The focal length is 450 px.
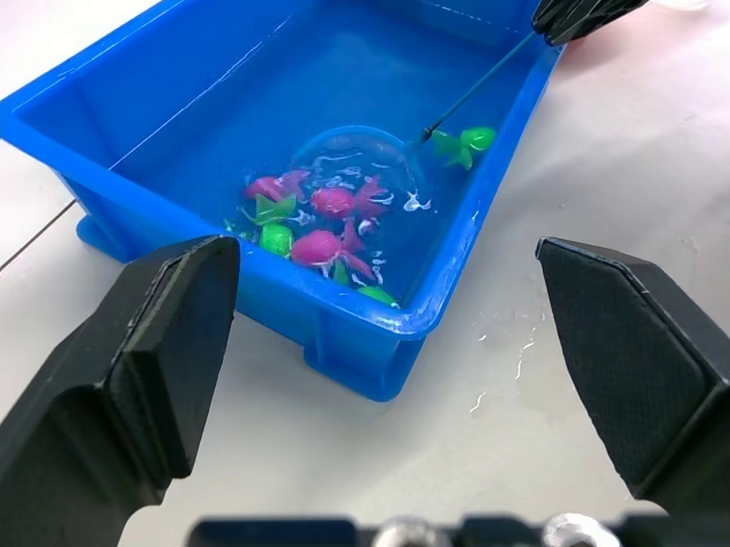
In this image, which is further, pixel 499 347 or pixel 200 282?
pixel 499 347

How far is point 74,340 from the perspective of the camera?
58 mm

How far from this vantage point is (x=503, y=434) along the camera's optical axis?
0.701ft

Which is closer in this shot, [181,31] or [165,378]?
[165,378]

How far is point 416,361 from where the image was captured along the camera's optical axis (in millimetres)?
228

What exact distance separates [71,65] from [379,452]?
217mm

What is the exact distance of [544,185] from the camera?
30.9 cm

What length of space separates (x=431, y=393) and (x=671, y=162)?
0.895 ft

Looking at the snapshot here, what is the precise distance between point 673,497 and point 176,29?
0.260 meters

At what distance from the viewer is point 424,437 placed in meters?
0.210

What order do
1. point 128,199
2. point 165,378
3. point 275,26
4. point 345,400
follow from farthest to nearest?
point 275,26, point 345,400, point 128,199, point 165,378

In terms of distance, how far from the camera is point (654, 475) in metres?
0.066

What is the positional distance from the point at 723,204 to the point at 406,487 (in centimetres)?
30.4

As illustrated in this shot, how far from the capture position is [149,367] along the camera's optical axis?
0.058 m

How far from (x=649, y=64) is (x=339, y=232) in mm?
361

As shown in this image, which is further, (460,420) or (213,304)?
(460,420)

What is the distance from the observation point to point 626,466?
2.80 inches

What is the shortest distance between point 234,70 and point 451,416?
237mm

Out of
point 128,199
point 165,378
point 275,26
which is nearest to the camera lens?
point 165,378

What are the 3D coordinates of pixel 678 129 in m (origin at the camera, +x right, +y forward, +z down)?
(0.253, 0.357, -0.116)

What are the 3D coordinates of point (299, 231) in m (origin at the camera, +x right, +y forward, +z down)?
(-0.033, 0.227, -0.021)

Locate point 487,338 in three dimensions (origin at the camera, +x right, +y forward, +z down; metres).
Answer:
(0.065, 0.238, 0.035)

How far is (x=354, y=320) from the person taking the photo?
0.493 feet
